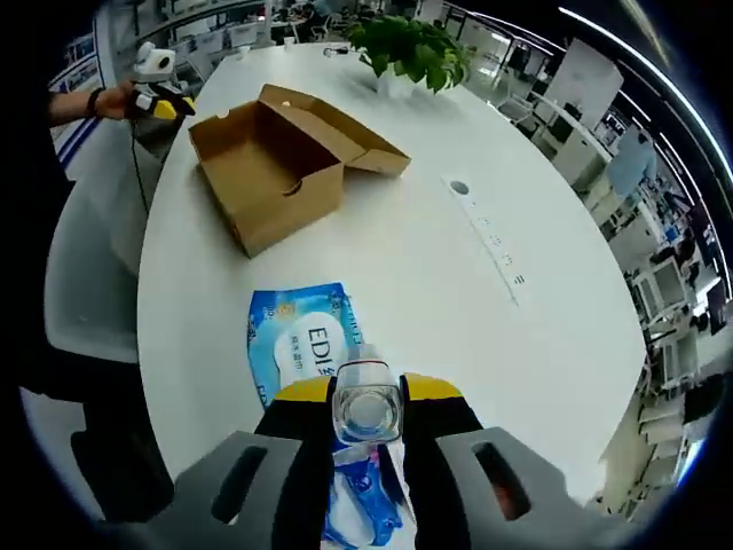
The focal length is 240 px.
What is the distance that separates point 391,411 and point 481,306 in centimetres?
28.9

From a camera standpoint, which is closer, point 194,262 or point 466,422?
point 466,422

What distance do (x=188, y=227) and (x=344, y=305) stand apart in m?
0.286

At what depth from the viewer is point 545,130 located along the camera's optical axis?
2.613m

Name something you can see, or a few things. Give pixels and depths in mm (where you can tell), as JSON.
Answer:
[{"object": "table", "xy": [435, 287], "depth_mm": 324}, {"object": "blue soft packet", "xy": [300, 350], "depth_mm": 218}, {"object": "grey chair", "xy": [86, 275]}]

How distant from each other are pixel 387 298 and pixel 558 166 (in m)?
3.017

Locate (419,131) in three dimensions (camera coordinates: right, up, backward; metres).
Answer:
(0.130, 0.349, -0.520)

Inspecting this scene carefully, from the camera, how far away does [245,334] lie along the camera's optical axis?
0.254 metres

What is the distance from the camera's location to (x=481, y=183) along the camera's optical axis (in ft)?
1.507

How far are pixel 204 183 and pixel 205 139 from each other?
9.7cm

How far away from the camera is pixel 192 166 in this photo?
1.196 ft

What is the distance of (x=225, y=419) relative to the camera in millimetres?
202

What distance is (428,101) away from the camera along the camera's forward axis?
0.649 metres

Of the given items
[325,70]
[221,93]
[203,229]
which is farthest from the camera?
[325,70]

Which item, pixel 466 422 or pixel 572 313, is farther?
pixel 572 313

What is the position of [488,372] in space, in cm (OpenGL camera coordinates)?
(16.4, -13.7, -27.7)

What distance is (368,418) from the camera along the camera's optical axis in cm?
7.7

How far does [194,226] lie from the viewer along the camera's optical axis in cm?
30.6
